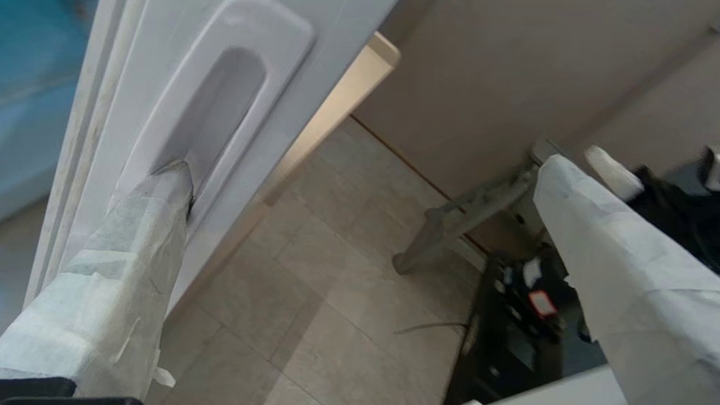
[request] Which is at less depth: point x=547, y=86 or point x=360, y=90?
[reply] point x=360, y=90
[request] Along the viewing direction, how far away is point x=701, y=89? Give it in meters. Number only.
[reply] 2.00
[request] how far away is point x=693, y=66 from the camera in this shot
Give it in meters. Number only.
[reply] 1.96
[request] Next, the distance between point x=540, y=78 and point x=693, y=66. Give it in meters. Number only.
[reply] 0.56
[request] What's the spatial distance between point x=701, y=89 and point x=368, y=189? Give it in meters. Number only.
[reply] 1.45
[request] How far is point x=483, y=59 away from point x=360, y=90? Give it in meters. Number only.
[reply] 1.61
